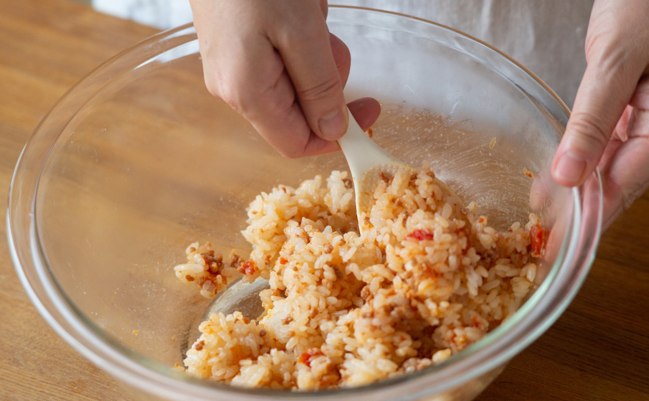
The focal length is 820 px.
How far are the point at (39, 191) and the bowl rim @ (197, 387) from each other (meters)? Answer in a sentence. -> It comes to 0.163 m.
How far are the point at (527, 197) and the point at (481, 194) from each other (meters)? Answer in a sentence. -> It comes to 0.043 m.
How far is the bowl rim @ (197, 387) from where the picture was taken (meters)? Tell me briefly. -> Depth: 0.352 m.
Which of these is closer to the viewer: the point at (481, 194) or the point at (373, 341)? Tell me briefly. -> the point at (373, 341)
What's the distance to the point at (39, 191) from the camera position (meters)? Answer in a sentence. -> Its depth is about 0.447 m.
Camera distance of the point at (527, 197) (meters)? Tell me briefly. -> Roughly 0.467 m from the viewpoint.
